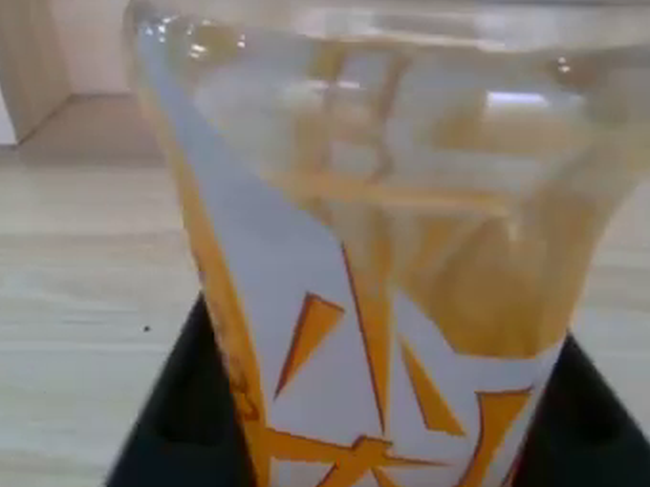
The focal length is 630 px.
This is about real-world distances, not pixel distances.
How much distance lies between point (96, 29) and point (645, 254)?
401mm

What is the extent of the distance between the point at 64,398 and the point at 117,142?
23.8 centimetres

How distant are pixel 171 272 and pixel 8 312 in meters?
0.072

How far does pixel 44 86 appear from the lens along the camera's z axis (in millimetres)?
482

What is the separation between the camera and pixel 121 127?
0.446m

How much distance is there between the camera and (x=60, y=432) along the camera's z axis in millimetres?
212

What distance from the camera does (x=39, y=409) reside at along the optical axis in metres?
0.222

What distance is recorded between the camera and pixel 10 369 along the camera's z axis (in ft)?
0.792

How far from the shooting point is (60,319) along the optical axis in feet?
0.869

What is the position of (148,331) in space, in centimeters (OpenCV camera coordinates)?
(-7.2, 3.6, 25.5)

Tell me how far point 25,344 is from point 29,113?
10.45 inches

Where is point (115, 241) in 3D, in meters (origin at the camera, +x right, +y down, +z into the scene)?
(-0.106, -0.001, 0.317)

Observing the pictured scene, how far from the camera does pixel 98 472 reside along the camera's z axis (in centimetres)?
19.8

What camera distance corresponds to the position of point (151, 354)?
9.58 inches

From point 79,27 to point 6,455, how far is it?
14.23 inches

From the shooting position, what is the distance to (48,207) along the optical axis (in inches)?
13.96

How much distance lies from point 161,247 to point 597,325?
203mm

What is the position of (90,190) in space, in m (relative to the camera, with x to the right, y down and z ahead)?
(-0.137, -0.031, 0.370)
